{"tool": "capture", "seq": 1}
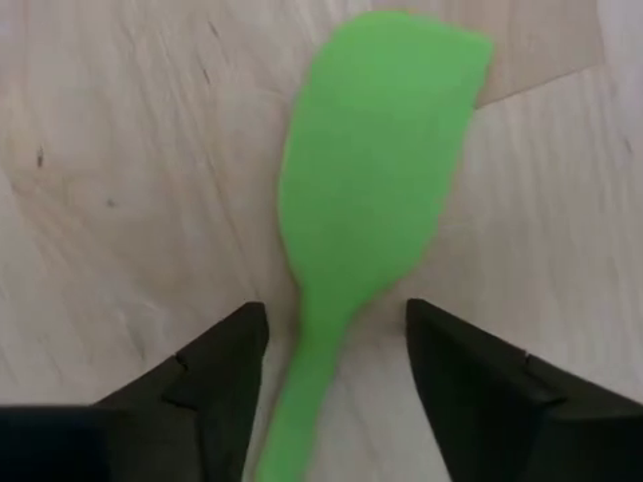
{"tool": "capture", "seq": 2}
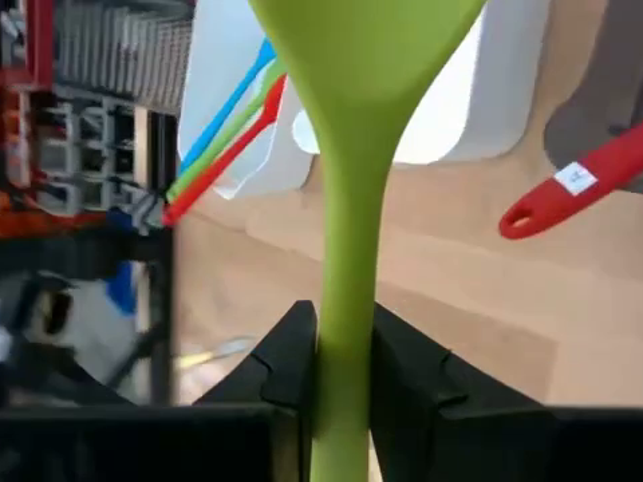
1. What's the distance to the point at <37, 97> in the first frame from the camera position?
7.8 cm.
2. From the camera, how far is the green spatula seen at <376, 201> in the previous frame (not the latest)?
8.9 cm.
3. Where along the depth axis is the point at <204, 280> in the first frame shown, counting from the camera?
8.8 cm.
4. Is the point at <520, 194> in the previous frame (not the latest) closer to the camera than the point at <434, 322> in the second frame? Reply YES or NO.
YES.
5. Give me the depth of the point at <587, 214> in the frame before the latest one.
9.3 cm.
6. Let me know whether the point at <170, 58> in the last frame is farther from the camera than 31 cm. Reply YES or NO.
YES.
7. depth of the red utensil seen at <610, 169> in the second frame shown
17.3 cm.
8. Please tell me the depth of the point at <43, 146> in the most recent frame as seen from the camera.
191.6 cm.
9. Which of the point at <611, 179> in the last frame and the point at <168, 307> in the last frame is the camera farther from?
The point at <168, 307> in the last frame.
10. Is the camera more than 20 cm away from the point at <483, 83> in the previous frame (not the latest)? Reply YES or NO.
NO.
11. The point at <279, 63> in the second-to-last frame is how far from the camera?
8.2 cm.
